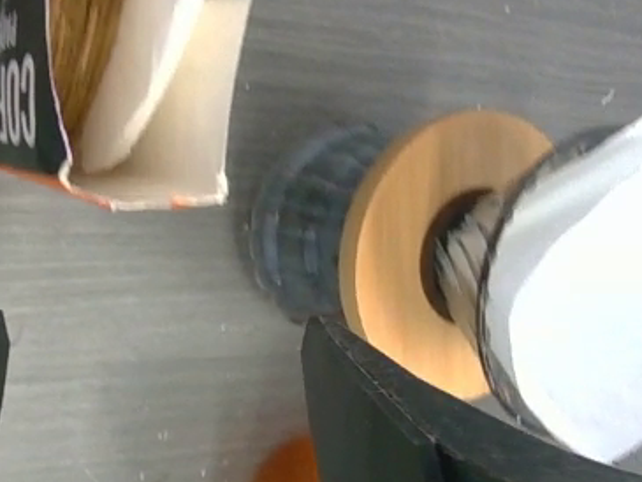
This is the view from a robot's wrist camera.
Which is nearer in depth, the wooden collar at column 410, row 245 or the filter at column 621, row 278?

The filter.

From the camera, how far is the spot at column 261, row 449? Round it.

0.41 m.

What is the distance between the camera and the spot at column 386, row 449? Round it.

0.10 m.

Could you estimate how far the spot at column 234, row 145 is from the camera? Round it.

0.38 m.

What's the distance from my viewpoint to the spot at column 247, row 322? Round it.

0.40 m.

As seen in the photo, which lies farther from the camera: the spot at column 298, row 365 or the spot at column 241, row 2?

The spot at column 298, row 365.

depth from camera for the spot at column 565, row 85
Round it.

0.50 m.

